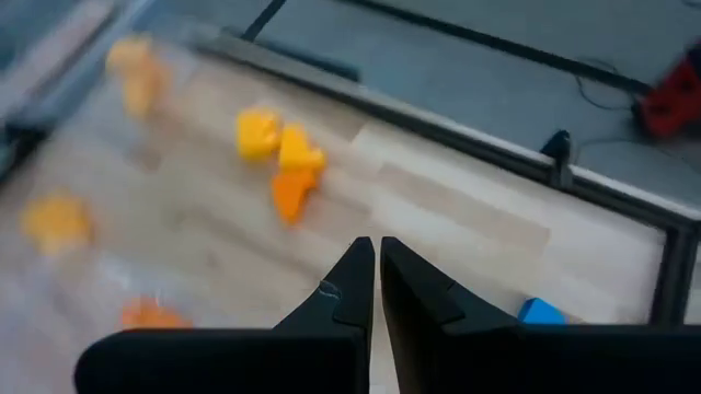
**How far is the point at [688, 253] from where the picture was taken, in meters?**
about 0.386 meters

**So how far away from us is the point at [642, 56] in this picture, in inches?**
about 59.3 inches

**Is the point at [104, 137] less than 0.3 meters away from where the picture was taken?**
no

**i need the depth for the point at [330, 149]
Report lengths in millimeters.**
about 506 millimeters

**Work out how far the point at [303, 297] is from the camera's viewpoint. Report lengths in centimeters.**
about 42.8 centimeters

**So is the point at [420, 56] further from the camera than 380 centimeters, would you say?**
no

